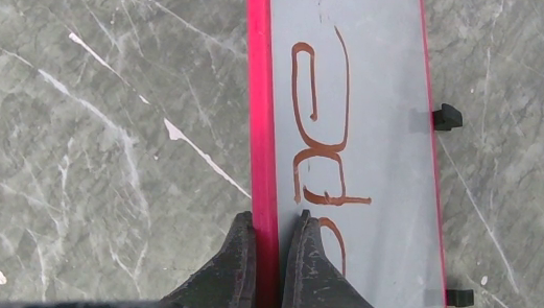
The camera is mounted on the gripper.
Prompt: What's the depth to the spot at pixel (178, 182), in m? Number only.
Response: 0.381

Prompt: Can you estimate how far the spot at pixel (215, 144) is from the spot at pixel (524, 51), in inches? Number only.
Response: 12.0

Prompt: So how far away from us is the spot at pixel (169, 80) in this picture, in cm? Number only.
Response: 39.8

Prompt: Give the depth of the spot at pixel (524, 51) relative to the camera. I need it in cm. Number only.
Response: 41.9

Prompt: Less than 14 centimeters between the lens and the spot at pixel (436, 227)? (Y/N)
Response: N.

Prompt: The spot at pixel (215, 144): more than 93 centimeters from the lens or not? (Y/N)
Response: N.

